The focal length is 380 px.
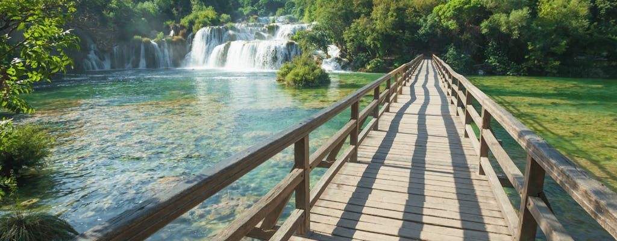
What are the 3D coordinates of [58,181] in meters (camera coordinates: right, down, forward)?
(-5.14, 1.24, 7.80)

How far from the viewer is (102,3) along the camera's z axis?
41.4 meters

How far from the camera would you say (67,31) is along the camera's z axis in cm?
395

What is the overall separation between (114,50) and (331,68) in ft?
85.4

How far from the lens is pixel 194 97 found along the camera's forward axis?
756 inches

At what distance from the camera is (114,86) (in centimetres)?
2491

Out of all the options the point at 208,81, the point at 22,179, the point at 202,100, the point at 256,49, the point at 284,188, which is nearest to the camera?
the point at 284,188

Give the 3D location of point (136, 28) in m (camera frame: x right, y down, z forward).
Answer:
(-22.63, -12.09, 49.97)

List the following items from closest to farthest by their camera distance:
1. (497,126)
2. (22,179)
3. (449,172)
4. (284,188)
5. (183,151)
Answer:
(284,188), (449,172), (22,179), (183,151), (497,126)

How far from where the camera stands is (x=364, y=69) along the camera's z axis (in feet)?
125

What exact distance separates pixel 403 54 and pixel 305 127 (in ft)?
134

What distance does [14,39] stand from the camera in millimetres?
31000

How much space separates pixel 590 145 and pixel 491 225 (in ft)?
28.6

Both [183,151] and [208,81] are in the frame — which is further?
[208,81]

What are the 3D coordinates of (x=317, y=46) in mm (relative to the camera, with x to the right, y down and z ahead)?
(972, -7681, 39531)

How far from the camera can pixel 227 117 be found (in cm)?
1412

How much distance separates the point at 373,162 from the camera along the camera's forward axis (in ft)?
17.7

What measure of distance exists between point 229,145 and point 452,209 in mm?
7462

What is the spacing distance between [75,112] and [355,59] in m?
28.9

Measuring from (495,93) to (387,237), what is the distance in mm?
21490

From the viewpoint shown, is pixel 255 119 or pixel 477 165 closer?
pixel 477 165

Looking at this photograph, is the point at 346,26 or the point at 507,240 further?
the point at 346,26

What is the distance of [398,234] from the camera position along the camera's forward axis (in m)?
3.25
